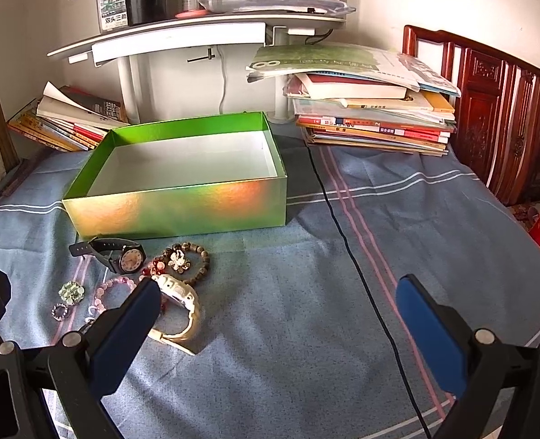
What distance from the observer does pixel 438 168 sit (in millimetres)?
442

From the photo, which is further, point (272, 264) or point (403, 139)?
point (403, 139)

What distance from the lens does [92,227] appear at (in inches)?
11.88

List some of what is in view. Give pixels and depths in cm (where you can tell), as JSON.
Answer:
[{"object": "small ring", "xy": [60, 312]}, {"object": "empty green box", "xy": [175, 206], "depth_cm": 30.0}, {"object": "carved wooden bench", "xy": [535, 128]}, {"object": "pink bead bracelet", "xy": [115, 287]}, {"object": "black watch", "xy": [119, 254]}, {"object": "brown bead bracelet", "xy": [188, 259]}]

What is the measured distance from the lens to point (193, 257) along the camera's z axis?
31.0cm

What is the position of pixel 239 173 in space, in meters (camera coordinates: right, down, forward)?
(-0.047, -0.072, 0.433)

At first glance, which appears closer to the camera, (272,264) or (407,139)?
(272,264)

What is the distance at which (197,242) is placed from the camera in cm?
32.6

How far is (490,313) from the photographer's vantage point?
9.04 inches

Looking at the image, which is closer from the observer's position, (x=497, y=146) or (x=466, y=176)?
(x=466, y=176)

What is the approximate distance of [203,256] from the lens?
30.4cm

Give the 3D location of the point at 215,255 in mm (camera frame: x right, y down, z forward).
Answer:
(-61, 41, 311)

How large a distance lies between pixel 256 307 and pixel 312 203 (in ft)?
0.567

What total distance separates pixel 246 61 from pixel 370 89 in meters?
0.321

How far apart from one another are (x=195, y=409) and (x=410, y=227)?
0.321 meters

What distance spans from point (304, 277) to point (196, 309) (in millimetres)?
115

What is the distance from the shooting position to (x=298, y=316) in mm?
253

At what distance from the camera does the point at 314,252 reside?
12.32 inches
